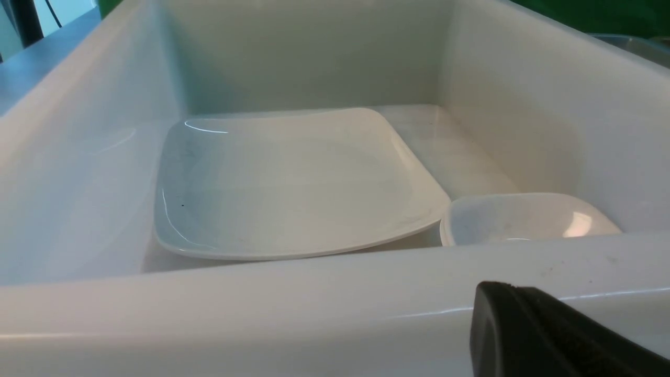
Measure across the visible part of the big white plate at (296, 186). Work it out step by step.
Physical span ≈ 24.6 cm
Edge pixels: (156, 194), (431, 176)
Span in pixels = √((431 − 156)² + (194 − 176)²) = 276 px
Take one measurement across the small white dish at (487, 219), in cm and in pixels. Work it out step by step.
Physical span ≈ 11.6 cm
Edge pixels: (440, 222), (599, 212)
Span in pixels = √((599 − 440)² + (222 − 212)²) = 159 px
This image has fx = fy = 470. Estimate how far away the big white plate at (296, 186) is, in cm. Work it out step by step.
Depth = focal length × physical span ÷ span in pixels = 470 × 24.6 ÷ 276 = 41.9 cm
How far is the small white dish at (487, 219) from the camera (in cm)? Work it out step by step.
Depth = focal length × physical span ÷ span in pixels = 470 × 11.6 ÷ 159 = 34.3 cm
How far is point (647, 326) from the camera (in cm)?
14.3
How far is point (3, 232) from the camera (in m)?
0.196
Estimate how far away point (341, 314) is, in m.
0.129
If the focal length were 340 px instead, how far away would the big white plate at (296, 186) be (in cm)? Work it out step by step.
Depth = focal length × physical span ÷ span in pixels = 340 × 24.6 ÷ 276 = 30.3 cm
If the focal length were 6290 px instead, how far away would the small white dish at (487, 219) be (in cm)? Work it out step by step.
Depth = focal length × physical span ÷ span in pixels = 6290 × 11.6 ÷ 159 = 458.9 cm
